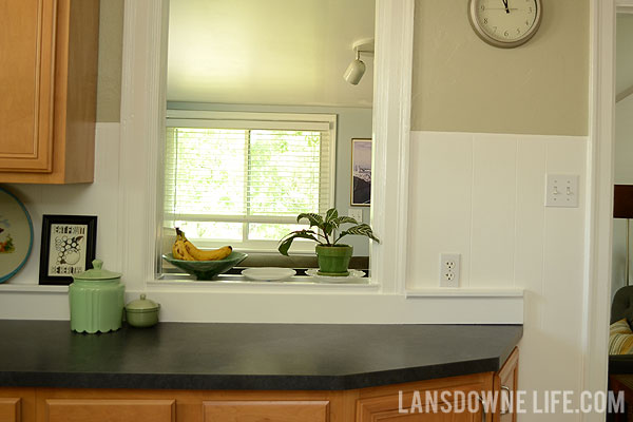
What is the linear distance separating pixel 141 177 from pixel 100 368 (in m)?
0.75

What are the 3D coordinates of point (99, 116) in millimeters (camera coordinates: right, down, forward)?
(-729, -317, 2072)

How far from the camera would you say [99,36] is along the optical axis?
2.07m

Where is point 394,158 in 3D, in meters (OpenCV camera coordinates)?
(0.27, -0.18, 2.12)

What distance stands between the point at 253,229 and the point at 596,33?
4.41 meters

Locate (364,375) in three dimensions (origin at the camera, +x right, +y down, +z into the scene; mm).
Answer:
(119, 408, 1534)

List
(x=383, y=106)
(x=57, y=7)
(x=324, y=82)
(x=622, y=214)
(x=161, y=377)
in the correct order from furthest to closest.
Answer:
1. (x=324, y=82)
2. (x=622, y=214)
3. (x=383, y=106)
4. (x=57, y=7)
5. (x=161, y=377)

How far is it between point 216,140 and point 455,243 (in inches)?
170

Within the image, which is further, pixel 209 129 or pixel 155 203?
pixel 209 129

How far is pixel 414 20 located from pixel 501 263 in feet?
2.94

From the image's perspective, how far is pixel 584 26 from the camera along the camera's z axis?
85.1 inches

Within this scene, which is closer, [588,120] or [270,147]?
[588,120]

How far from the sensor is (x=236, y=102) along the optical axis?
241 inches

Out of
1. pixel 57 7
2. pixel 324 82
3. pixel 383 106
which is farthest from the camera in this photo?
pixel 324 82

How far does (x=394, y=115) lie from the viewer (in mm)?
2119

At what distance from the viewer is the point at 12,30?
5.84 ft

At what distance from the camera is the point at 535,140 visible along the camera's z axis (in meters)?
2.16

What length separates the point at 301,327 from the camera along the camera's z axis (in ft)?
6.68

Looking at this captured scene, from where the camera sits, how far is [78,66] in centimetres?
190

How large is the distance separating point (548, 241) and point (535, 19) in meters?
0.77

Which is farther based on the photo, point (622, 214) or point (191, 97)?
point (191, 97)

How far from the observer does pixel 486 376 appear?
1.73m

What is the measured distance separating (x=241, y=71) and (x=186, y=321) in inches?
137
